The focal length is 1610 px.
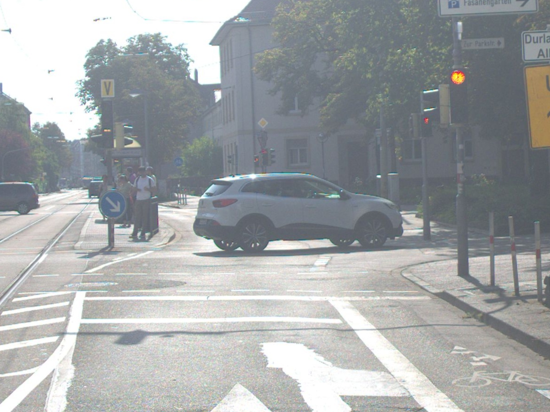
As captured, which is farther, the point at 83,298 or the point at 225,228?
the point at 225,228

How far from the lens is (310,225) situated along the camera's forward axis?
33227mm

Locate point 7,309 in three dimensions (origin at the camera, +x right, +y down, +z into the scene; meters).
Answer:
(-3.24, 1.25, 19.45)

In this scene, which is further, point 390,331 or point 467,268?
point 467,268

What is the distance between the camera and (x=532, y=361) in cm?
1382

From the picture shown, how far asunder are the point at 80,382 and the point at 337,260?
17.1 m

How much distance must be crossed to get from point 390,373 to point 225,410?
2494mm

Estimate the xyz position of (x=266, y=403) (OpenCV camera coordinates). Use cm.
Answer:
(-6, 136, 1111)

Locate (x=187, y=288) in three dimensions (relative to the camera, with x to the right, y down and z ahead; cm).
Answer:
(-122, 114, 2239)

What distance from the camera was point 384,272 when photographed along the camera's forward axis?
25.5 m

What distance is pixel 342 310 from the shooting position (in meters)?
18.6

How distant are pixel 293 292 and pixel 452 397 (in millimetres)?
9785

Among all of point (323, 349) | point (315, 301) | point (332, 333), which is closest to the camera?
point (323, 349)

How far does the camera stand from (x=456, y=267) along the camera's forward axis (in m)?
26.0

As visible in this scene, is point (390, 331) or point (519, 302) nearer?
point (390, 331)

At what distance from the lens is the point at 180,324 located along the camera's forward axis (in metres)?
17.1

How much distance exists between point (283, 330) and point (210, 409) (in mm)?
5460

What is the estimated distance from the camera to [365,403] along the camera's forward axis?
1119 centimetres

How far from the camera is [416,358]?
14.0 m

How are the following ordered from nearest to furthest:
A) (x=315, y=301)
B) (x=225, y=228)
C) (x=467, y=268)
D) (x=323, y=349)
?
(x=323, y=349)
(x=315, y=301)
(x=467, y=268)
(x=225, y=228)

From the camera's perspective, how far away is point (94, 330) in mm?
16508

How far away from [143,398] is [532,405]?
8.96 feet

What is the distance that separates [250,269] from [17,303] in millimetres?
7488
